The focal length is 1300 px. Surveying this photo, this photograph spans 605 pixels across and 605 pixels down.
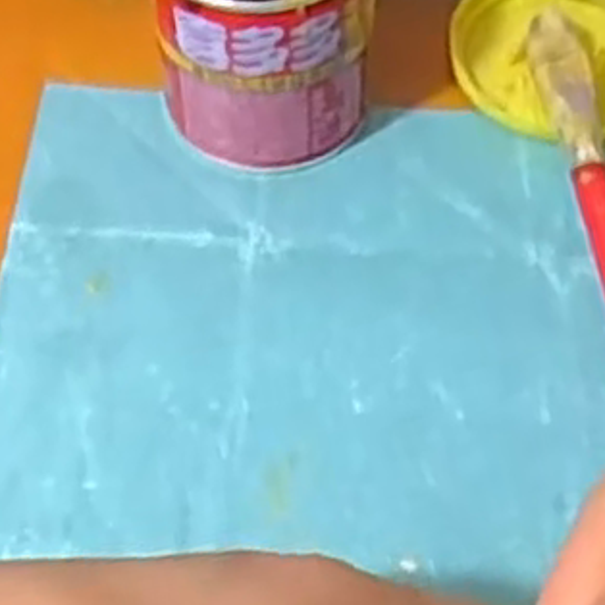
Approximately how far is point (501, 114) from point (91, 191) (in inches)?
4.97

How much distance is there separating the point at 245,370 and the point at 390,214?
66 millimetres

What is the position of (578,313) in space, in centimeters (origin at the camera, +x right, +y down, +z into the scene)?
(7.4, 0.2, 35.8)

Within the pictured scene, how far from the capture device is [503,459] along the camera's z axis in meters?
0.337

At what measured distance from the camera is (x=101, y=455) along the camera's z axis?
33.6 centimetres

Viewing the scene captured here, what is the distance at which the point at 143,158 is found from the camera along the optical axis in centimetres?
39.0

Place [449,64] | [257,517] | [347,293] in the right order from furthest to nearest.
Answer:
[449,64] > [347,293] > [257,517]

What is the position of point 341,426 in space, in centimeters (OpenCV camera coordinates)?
(1.0, 3.2, 34.1)

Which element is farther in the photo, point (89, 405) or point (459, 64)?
point (459, 64)

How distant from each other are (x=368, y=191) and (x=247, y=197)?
0.036 m

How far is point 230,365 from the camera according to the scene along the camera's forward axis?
1.144 ft

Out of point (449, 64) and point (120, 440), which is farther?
point (449, 64)

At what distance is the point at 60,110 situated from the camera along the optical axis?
15.75 inches

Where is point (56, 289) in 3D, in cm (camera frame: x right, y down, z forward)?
(-6.9, -0.3, 36.3)

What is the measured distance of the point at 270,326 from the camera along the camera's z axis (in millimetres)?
356

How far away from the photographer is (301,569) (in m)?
0.236

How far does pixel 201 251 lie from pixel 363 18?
80mm

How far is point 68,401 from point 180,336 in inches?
1.38

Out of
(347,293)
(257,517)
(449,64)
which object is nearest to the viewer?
(257,517)

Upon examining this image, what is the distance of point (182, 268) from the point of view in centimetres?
36.7

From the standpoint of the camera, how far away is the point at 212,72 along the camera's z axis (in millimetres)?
353

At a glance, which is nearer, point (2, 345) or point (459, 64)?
point (2, 345)

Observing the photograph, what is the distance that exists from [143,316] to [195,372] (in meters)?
0.024
